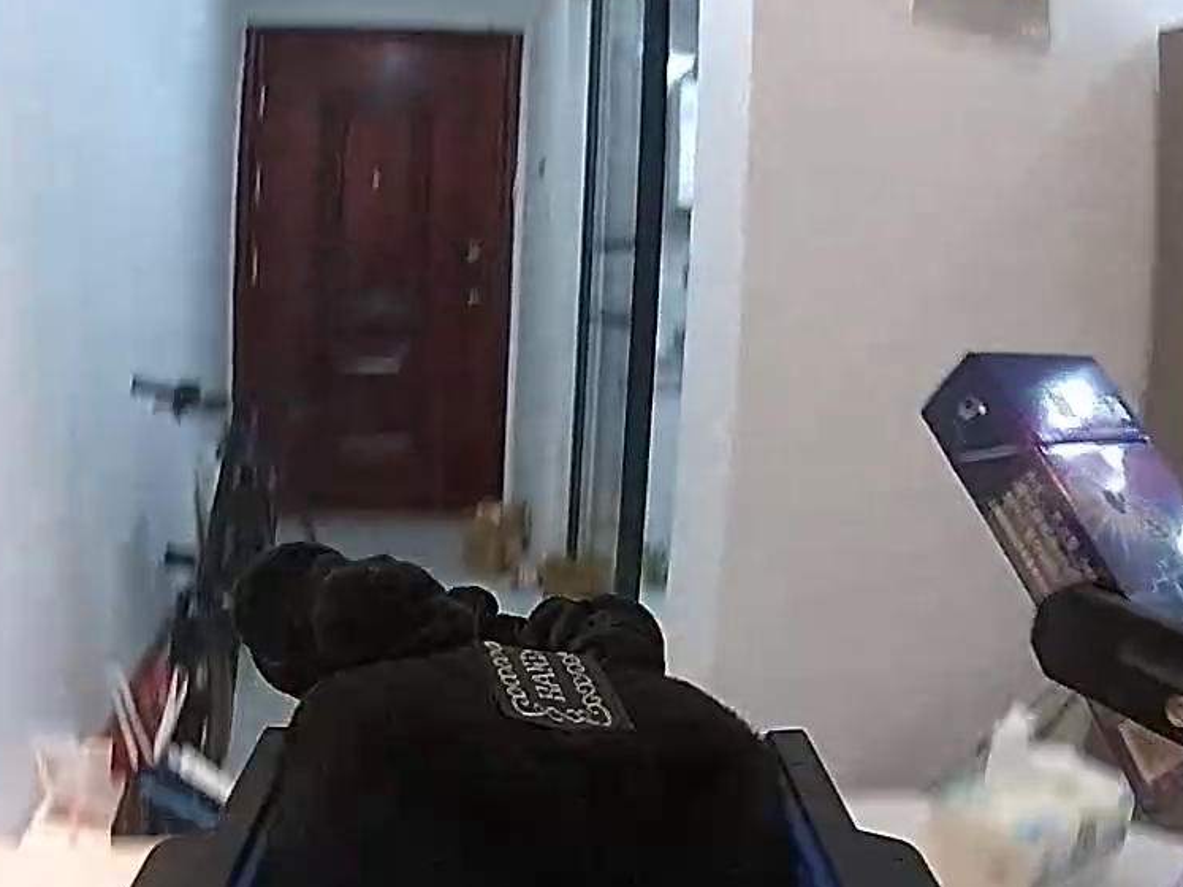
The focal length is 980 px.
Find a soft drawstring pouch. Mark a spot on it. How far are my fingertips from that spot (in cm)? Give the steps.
Where the fingertips would meet: at (532, 750), depth: about 13.1 cm
Soft drawstring pouch: at (521, 822), depth: about 9.1 cm
Forward = object depth - fingertip depth = 9.1 - 13.1 = -4.0 cm
Right of the fingertips: about -0.1 cm
Down from the fingertips: about -0.3 cm
Straight-line distance = sqrt(forward^2 + right^2 + down^2) = sqrt((-4.0)^2 + (-0.1)^2 + (-0.3)^2) = 4.0 cm
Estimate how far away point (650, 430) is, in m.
2.649
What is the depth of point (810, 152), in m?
1.540
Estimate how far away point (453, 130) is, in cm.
398.9
